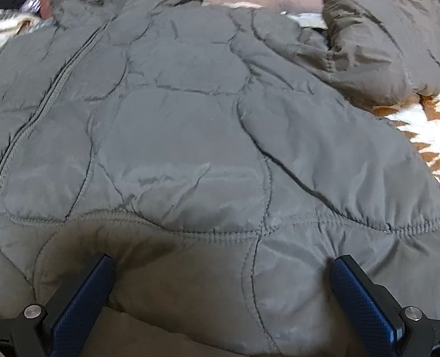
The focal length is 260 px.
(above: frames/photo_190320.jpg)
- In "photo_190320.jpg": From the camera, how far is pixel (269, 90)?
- 16.8 cm
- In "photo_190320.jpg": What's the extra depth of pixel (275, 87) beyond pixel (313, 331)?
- 9.2 cm
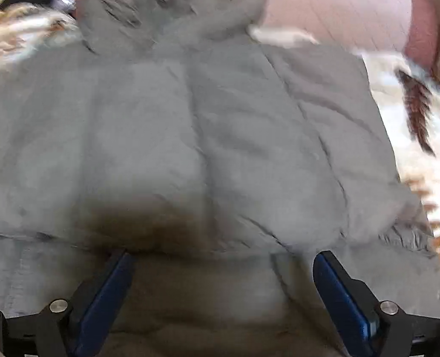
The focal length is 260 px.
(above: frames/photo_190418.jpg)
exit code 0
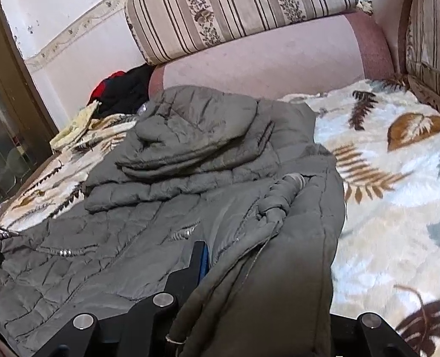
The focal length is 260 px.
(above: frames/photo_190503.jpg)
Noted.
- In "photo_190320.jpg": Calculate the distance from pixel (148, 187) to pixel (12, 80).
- 21.1 cm
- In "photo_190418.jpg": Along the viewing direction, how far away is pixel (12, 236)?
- 12.0 cm
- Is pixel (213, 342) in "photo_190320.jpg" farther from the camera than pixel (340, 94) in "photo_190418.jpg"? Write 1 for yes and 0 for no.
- 0
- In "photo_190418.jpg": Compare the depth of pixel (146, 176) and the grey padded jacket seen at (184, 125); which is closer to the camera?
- pixel (146, 176)
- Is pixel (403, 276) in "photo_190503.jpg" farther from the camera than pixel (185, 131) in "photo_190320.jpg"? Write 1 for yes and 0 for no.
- 1
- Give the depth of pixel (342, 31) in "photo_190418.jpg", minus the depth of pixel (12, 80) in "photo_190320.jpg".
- 20.4 cm
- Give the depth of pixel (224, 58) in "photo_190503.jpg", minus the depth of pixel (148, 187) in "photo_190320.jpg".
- 62.6 cm
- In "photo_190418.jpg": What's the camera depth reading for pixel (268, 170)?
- 13.8 cm
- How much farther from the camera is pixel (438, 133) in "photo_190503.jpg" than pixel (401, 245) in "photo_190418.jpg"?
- 20.6 cm
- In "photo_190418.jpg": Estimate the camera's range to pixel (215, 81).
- 18.7 cm
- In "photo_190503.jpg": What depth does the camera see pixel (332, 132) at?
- 46.6 cm
